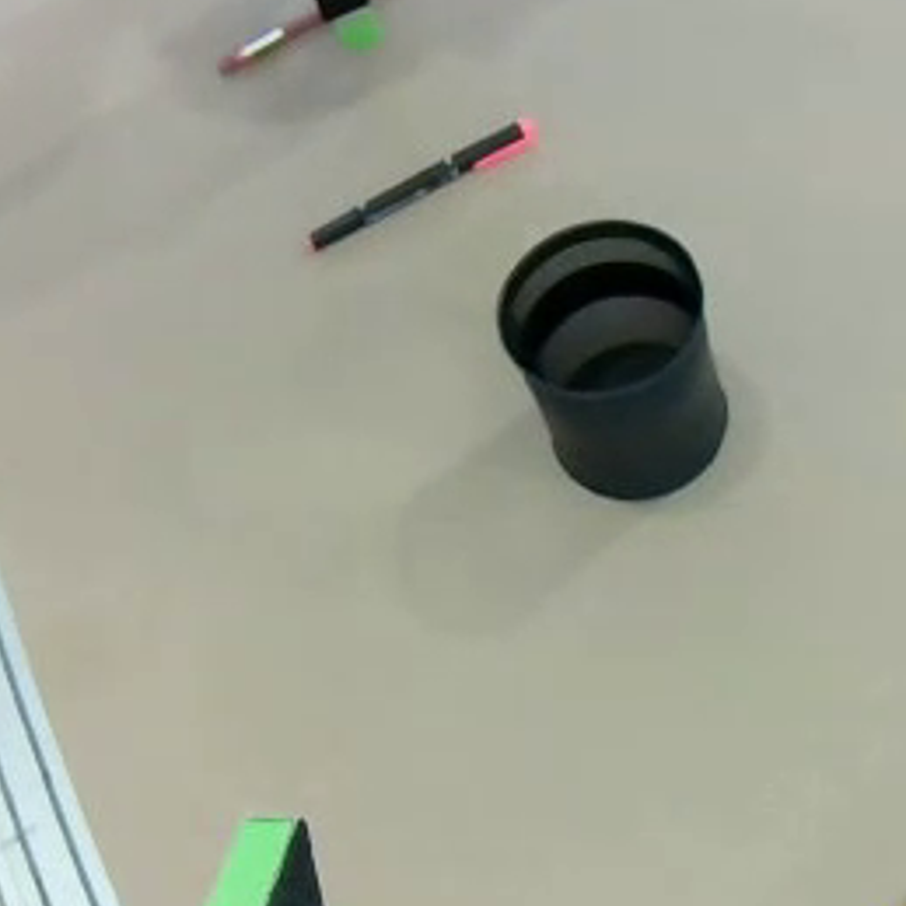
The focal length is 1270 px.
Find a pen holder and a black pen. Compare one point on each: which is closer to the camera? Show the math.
Pen holder: pixel (603, 309), depth ≈ 55.4 cm
Black pen: pixel (508, 141), depth ≈ 66.0 cm
Depths: 55.4 < 66.0
Answer: pen holder
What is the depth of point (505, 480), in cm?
57.9
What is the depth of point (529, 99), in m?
0.679
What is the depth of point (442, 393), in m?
0.604
